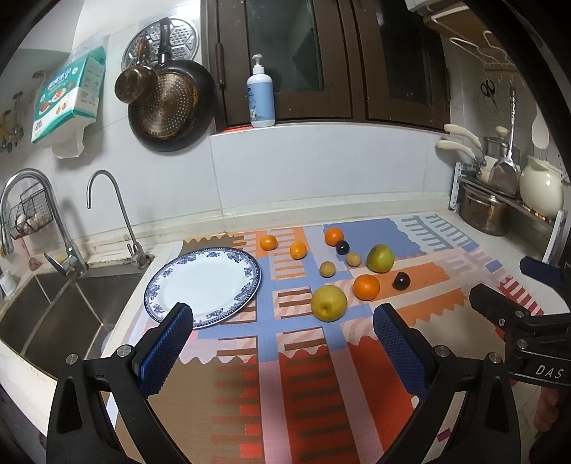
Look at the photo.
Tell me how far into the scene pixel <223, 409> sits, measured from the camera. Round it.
Approx. 7 inches
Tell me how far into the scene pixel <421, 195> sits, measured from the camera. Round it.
Approx. 22 inches
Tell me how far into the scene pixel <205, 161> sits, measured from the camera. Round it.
Approx. 18 inches
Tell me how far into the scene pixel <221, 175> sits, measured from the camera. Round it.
Approx. 19 inches
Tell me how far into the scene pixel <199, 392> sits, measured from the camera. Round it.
Approx. 8 inches
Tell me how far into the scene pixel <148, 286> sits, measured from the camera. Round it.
Approx. 14 inches
